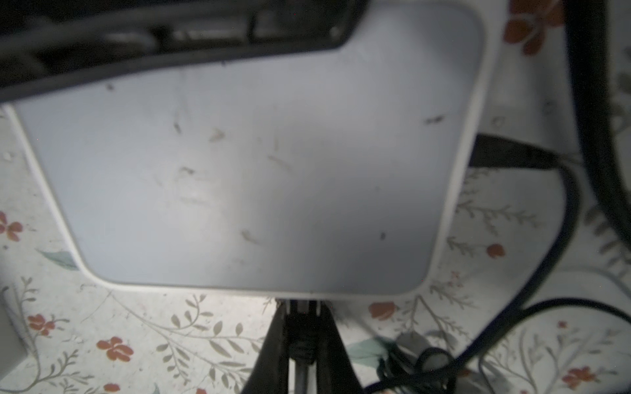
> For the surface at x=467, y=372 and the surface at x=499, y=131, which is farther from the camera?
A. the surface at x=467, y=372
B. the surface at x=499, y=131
A.
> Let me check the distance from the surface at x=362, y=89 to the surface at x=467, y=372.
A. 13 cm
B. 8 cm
A.
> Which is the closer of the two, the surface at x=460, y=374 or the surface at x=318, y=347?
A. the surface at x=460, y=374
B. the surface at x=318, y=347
B.
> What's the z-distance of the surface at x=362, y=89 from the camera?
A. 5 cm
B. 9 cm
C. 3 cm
A.
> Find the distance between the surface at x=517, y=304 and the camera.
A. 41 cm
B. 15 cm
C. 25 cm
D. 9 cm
D.
